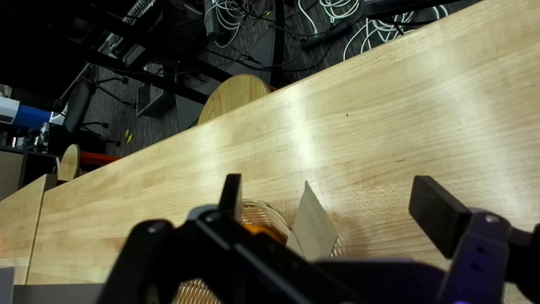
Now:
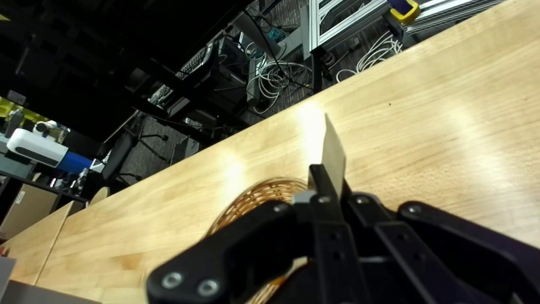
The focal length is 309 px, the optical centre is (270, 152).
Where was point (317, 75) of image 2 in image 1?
[277, 1]
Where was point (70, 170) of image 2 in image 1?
[29, 125]
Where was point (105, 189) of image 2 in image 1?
[74, 147]
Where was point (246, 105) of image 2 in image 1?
[206, 40]
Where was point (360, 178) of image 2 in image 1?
[323, 187]
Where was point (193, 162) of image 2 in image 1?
[165, 148]
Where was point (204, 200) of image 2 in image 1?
[183, 190]
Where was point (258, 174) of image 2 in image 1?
[230, 170]
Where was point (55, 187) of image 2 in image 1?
[18, 146]
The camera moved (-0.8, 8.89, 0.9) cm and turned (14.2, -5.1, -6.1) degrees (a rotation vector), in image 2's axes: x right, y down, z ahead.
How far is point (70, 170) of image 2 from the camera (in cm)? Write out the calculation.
Same point in image 1: (29, 125)
Lens distortion: small
Corrected for the turn = (29, 125) rotated by (-14.2, 5.1, 6.1) degrees = (71, 179)
Disparity in y = 179 − 170 = 9 px, too small to triangulate
Estimated depth ≈ 331.0 cm
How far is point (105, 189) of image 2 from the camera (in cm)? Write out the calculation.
Same point in image 1: (74, 147)
Lens distortion: small
Corrected for the turn = (74, 147) rotated by (-14.2, 5.1, 6.1) degrees = (105, 204)
Disparity in y = 204 − 189 = 15 px
Pixels from centre = 204 − 152 = 52 px
Depth = (focal length × move down − pixels from centre × move ahead) / disparity = (309 × 8.89 − 52 × 0.9) / 15 = (2747.01 − 46.8) / 15 = 2700.21 / 15 = 180.0 cm
